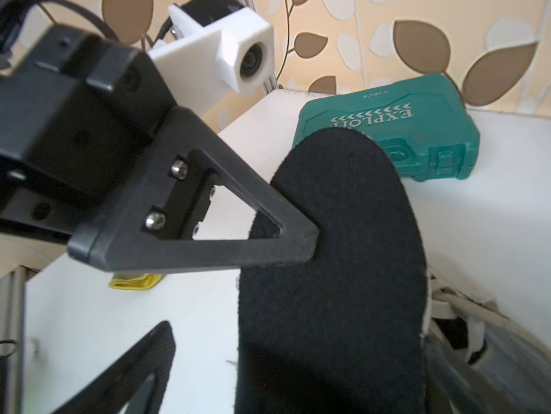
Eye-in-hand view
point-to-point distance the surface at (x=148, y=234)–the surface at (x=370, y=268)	3.4 inches
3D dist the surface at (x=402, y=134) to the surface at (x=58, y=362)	21.6 inches
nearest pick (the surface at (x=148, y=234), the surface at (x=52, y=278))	the surface at (x=148, y=234)
